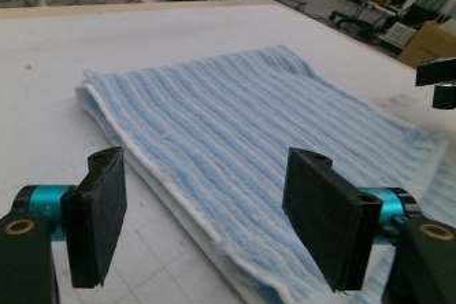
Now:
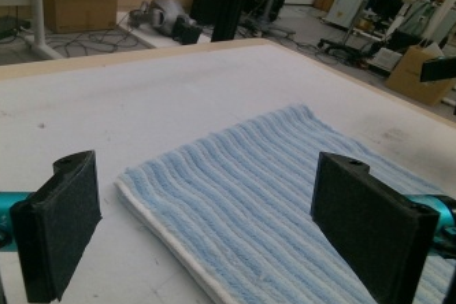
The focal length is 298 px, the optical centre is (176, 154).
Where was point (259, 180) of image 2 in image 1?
[255, 133]
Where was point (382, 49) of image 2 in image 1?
[396, 25]
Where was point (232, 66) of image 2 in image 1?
[236, 23]
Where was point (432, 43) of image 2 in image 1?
[449, 19]
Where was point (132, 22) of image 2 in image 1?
out of view
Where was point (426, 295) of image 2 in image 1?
hidden
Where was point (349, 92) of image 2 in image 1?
[358, 56]
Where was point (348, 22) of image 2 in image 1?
out of view
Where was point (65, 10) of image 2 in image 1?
out of view
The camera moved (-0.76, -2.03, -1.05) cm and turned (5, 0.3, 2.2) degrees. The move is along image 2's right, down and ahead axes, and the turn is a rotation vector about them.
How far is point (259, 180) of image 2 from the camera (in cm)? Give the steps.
Match in image 1: (255, 133)
Lens distortion: small
Corrected for the turn = (255, 133) rotated by (-5, -0.3, -2.2) degrees = (253, 156)
Parallax in y = 156 − 180 = -24 px
Pixels from centre = 156 − 154 = 2 px
Depth = (focal length × move down − pixels from centre × move ahead) / parallax = (298 × (-2.03) − 2 × (-1.05)) / (-24) = (-604.94 − (-2.1)) / (-24) = -602.84 / (-24) = 25.1 cm
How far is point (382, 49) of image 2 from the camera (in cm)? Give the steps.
Match in image 1: (396, 25)
Lens distortion: small
Corrected for the turn = (396, 25) rotated by (-5, -0.3, -2.2) degrees = (382, 47)
Parallax in y = 47 − 49 = -2 px, too small to triangulate
Estimated depth ≈ 287.6 cm
